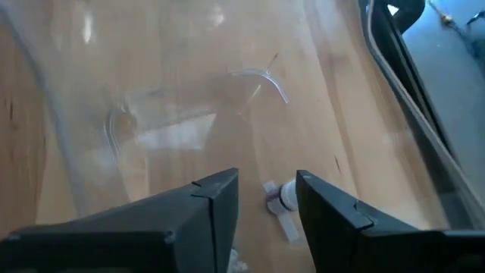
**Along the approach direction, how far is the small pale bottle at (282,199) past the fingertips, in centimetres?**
5.0 centimetres.

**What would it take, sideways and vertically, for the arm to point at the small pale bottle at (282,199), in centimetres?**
1.4 centimetres right / 4.6 centimetres down.

